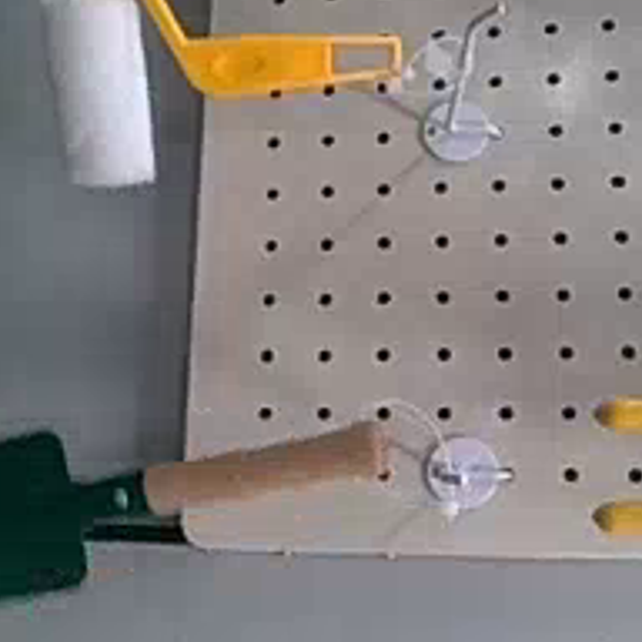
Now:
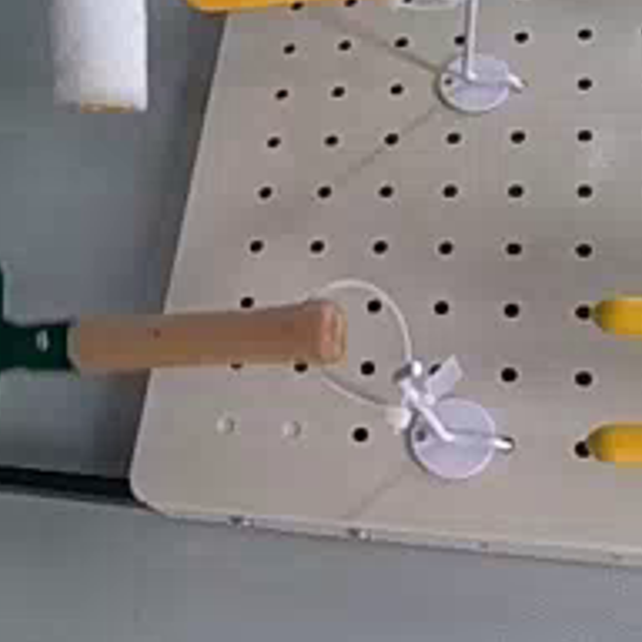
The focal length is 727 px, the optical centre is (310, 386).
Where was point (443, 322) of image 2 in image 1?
[446, 368]
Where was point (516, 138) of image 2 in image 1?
[497, 187]
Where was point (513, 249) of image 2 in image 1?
[502, 296]
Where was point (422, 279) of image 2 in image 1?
[425, 328]
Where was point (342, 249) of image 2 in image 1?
[349, 301]
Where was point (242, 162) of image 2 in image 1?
[245, 214]
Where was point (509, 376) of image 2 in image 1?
[506, 414]
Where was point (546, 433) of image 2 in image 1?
[540, 464]
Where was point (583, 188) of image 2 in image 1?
[559, 236]
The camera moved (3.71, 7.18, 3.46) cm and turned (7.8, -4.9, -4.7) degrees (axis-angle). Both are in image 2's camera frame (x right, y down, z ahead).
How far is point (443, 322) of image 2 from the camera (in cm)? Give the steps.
Same point in image 1: (446, 368)
Lens distortion: small
Without the rotation = (446, 368) rotated by (-7.8, 4.9, 4.7) degrees = (510, 482)
Disparity in y = 482 - 322 = 160 px
Pixels from centre = 482 - 386 = 96 px
Depth = (focal length * move down - pixels from centre * move ahead) / disparity = (727 * 7.18 - 96 * 3.46) / 160 = (5219.86 - 332.16) / 160 = 4887.7 / 160 = 30.5 cm
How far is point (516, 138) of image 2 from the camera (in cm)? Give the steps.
Same point in image 1: (497, 187)
Lens distortion: small
Without the rotation = (497, 187) rotated by (-7.8, 4.9, 4.7) degrees = (571, 305)
Disparity in y = 305 - 138 = 167 px
Pixels from centre = 305 - 386 = -81 px
Depth = (focal length * move down - pixels from centre * move ahead) / disparity = (727 * 7.18 - (-81) * 3.46) / 167 = (5219.86 - (-280.26)) / 167 = 5500.12 / 167 = 32.9 cm
